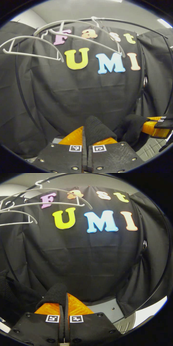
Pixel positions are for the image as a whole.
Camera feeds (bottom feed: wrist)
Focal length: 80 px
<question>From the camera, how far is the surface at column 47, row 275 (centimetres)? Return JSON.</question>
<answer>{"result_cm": 85.8}</answer>
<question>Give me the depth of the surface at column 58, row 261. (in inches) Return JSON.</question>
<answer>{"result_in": 33.0}</answer>
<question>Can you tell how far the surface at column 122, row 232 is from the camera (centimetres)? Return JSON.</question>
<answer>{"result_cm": 76.0}</answer>
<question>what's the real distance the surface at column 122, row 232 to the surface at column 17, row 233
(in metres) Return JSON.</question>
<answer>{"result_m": 1.319}</answer>
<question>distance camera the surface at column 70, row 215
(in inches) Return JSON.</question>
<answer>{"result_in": 30.1}</answer>
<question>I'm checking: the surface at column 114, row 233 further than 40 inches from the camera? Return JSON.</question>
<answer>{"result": false}</answer>
